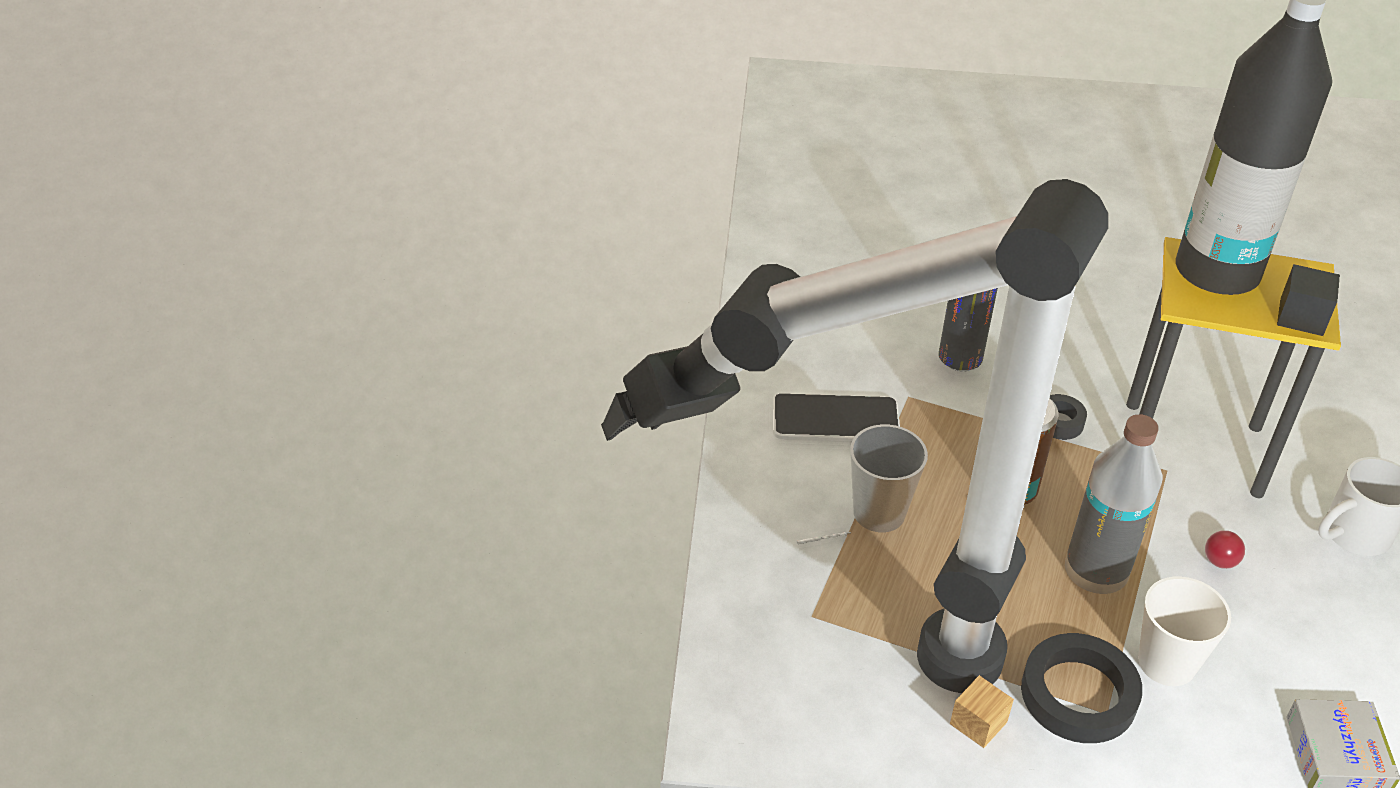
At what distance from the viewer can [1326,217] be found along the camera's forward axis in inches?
80.03

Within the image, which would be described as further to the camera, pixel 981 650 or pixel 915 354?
pixel 915 354

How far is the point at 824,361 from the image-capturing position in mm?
1805

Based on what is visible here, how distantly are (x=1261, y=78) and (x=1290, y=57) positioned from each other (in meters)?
0.030

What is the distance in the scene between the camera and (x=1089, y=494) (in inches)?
58.91

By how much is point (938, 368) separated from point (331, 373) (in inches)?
63.89

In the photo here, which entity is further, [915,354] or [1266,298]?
[915,354]

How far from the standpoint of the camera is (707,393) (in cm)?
139.0

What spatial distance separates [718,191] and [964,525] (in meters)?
2.265

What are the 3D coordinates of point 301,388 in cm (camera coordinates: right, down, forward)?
(-79.3, -1.1, 302.6)

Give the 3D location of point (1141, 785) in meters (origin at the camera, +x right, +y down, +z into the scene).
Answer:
(0.406, 0.360, 1.399)

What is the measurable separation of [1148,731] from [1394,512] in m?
0.368

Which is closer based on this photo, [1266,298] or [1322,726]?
[1322,726]

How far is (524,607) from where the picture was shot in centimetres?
264.5

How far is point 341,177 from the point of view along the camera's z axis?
353.6 centimetres

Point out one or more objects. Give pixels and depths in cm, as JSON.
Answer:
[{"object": "mug", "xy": [1361, 514], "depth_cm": 157.3}, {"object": "cup", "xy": [1183, 619], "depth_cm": 149.4}]

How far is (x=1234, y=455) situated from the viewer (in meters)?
1.708

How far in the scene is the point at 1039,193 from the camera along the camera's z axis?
3.726 ft
